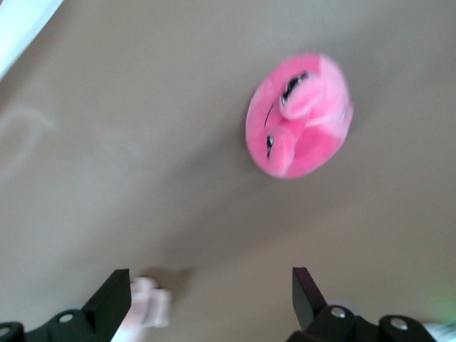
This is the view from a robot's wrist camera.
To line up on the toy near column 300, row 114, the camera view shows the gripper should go up.
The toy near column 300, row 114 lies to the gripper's right.
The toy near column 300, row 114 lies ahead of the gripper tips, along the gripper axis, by 7.0 inches.
